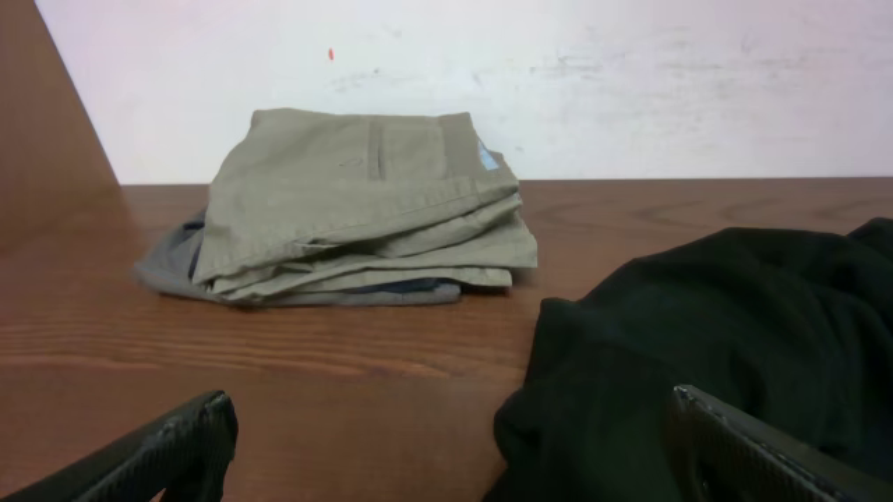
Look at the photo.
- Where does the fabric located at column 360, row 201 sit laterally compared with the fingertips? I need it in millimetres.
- 74 millimetres to the left or so.
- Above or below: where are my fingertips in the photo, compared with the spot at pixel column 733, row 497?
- The fingertips appear above the spot at pixel column 733, row 497 in the photo.
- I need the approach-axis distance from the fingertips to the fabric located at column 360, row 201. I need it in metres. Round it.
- Approximately 0.28 metres.
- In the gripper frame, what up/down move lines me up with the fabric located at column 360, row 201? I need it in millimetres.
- Move the gripper 55 millimetres down.
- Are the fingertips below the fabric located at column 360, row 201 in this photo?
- Yes.
